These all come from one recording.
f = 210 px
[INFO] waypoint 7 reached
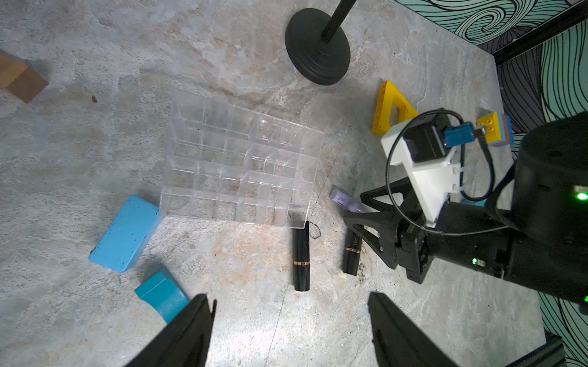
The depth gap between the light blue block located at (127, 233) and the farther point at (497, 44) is 42.2 centimetres.
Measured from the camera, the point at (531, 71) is 57.9 centimetres away.
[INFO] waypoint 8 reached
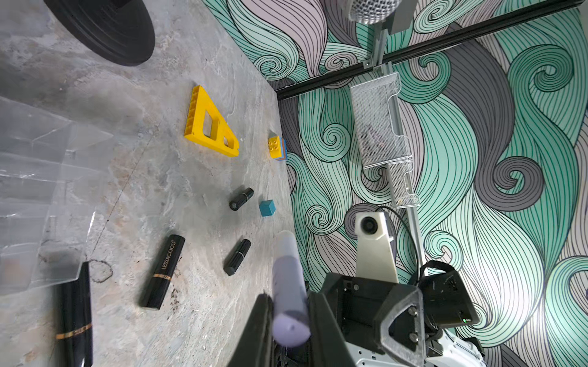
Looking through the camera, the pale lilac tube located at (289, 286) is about 8.2 centimetres away.
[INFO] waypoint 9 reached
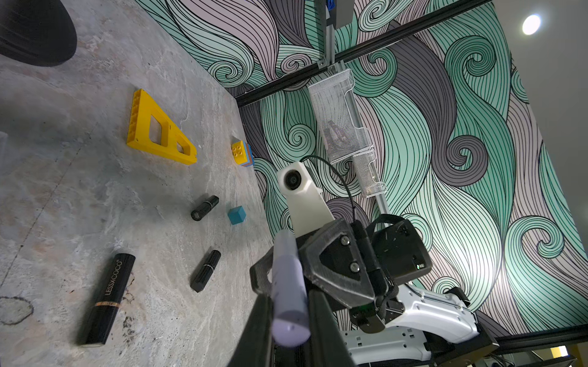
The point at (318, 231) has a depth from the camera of 17.3 centimetres.
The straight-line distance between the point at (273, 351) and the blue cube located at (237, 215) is 45.7 centimetres.
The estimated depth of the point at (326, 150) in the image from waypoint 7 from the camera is 31.2 centimetres.
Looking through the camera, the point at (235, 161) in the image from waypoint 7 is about 25.4 centimetres away.
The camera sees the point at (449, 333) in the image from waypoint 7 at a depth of 36.1 centimetres.
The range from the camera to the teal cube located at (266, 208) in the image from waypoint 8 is 52.8 centimetres.
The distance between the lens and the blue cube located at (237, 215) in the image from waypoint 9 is 50.1 centimetres.
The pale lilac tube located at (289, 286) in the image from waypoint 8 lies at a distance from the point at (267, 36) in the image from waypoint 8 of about 67.8 centimetres.
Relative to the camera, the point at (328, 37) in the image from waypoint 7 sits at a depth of 30.4 centimetres.
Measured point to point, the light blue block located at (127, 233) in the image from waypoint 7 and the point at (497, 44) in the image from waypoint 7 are 95.4 centimetres apart.
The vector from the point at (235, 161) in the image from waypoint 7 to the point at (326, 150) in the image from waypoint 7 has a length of 13.8 centimetres.
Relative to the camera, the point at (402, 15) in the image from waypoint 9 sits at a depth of 69.5 centimetres.
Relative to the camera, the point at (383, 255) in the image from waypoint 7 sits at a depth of 26.3 centimetres.
